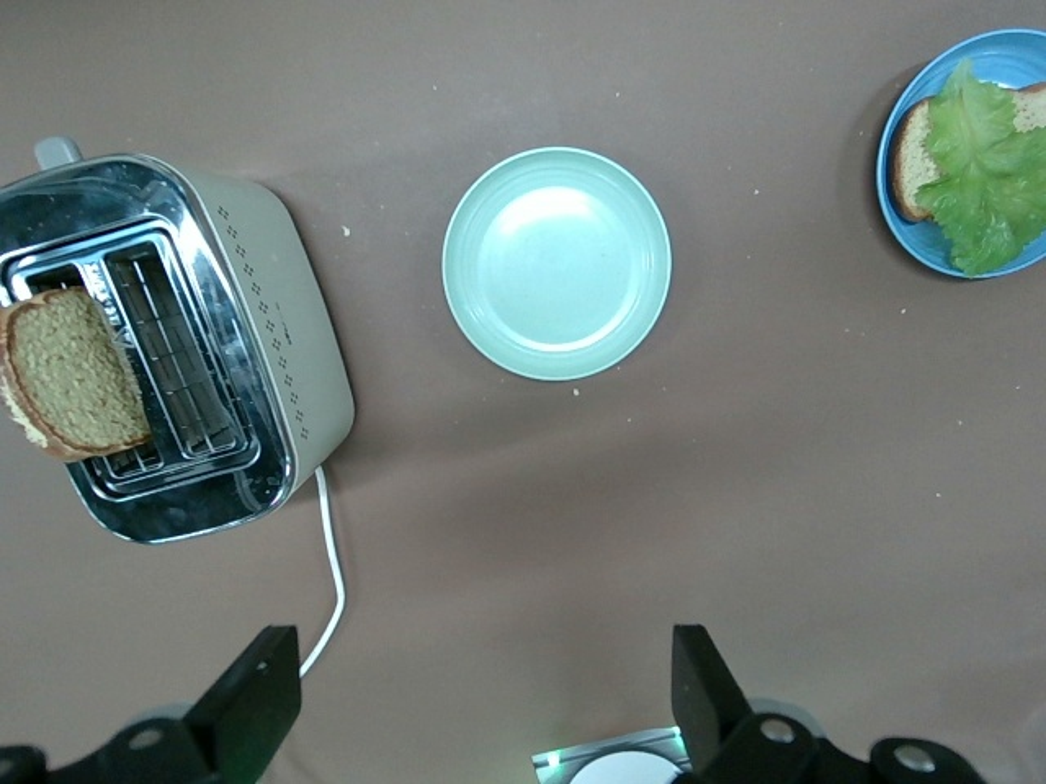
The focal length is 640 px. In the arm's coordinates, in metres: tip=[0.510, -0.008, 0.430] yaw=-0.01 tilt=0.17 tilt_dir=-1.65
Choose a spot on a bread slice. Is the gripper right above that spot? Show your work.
Bread slice: pixel (71, 391)
Spot straight below the gripper: (521, 347)
Error right in the picture ≈ -0.273 m
Error up in the picture ≈ 0.015 m (measured in the arm's xy plane; from this camera angle, the point appears below the landing spot)
Picture right, in the arm's axes = (cos(yaw), sin(yaw)) = (cos(-0.01), sin(-0.01)) = (1.000, -0.010)
Picture up, in the arm's axes = (-sin(yaw), cos(yaw)) = (0.010, 1.000)
Move = error right × picture right + error up × picture up = -0.273 × (1.000, -0.010) + 0.015 × (0.010, 1.000) = (-0.273, 0.018) m
Target = tip + move = (0.510, -0.008) + (-0.273, 0.018) = (0.237, 0.010) m
Length of the move = √((-0.273)² + 0.018²) = 0.274 m
Lined up (within 0.02 m)? 0.274 ≥ 0.02, so no
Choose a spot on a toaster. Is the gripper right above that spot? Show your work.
Toaster: pixel (190, 257)
Spot straight below the gripper: (521, 347)
Error right in the picture ≈ -0.200 m
Error up in the picture ≈ 0.092 m
Picture right, in the arm's axes = (cos(yaw), sin(yaw)) = (cos(-0.01), sin(-0.01)) = (1.000, -0.010)
Picture up, in the arm's axes = (-sin(yaw), cos(yaw)) = (0.010, 1.000)
Move = error right × picture right + error up × picture up = -0.200 × (1.000, -0.010) + 0.092 × (0.010, 1.000) = (-0.199, 0.094) m
Target = tip + move = (0.510, -0.008) + (-0.199, 0.094) = (0.311, 0.086) m
Length of the move = √((-0.199)² + 0.094²) = 0.220 m
Lined up (within 0.02 m)? 0.220 ≥ 0.02, so no
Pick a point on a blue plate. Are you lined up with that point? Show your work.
Blue plate: pixel (558, 252)
Spot straight below the gripper: (521, 347)
Error right in the picture ≈ 0.034 m
Error up in the picture ≈ 0.083 m
Picture right, in the arm's axes = (cos(yaw), sin(yaw)) = (cos(-0.01), sin(-0.01)) = (1.000, -0.010)
Picture up, in the arm's axes = (-sin(yaw), cos(yaw)) = (0.010, 1.000)
Move = error right × picture right + error up × picture up = 0.034 × (1.000, -0.010) + 0.083 × (0.010, 1.000) = (0.035, 0.083) m
Target = tip + move = (0.510, -0.008) + (0.035, 0.083) = (0.545, 0.075) m
Length of the move = √(0.035² + 0.083²) = 0.090 m
Lined up (within 0.02 m)? 0.090 ≥ 0.02, so no
